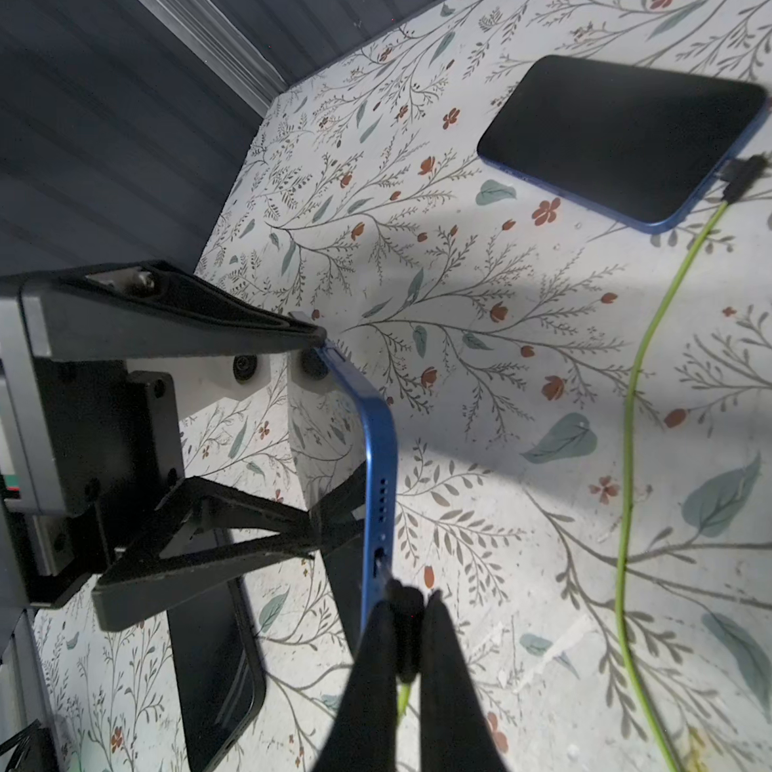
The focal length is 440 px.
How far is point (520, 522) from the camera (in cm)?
19.7
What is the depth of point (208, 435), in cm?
40.3
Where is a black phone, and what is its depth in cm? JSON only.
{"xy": [624, 137], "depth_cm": 22.7}
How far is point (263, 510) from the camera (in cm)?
17.4
